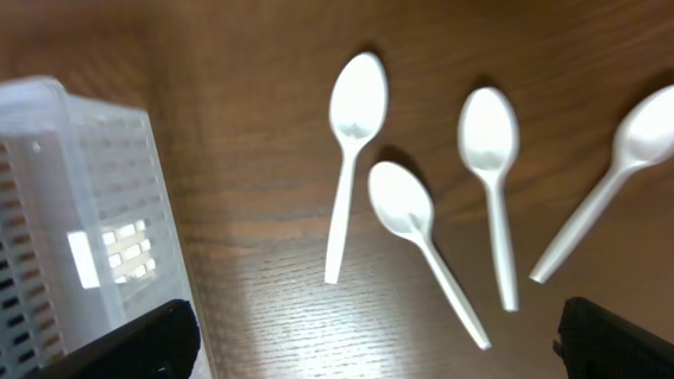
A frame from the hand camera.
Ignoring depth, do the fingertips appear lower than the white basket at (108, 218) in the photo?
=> Yes
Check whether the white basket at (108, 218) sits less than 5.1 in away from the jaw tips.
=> No
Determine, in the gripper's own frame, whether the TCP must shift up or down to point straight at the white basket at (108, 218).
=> Down
